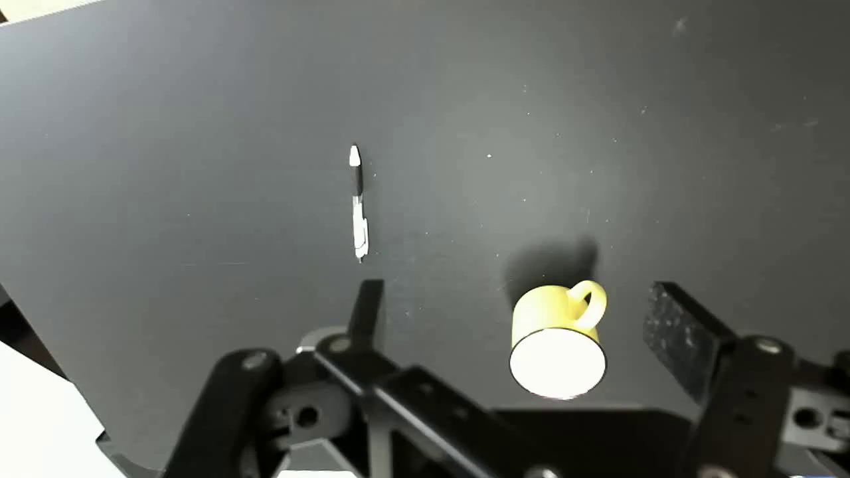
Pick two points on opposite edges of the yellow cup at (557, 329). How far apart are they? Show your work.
Actual size ≈ 11.8 cm
Opposite edges: (557, 399), (558, 285)
Size in pixels = sqrt((558 - 557)^2 + (399 - 285)^2) = 114 px
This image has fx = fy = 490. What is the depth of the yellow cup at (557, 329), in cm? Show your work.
Distance = focal length * actual size / size in pixels = 490 * 11.8 / 114 = 50.7 cm
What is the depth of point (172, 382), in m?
0.725
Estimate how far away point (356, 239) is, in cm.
55.3
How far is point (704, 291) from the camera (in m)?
0.521
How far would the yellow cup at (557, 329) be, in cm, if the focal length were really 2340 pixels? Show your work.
Distance = focal length * actual size / size in pixels = 2340 * 11.8 / 114 = 242.2 cm
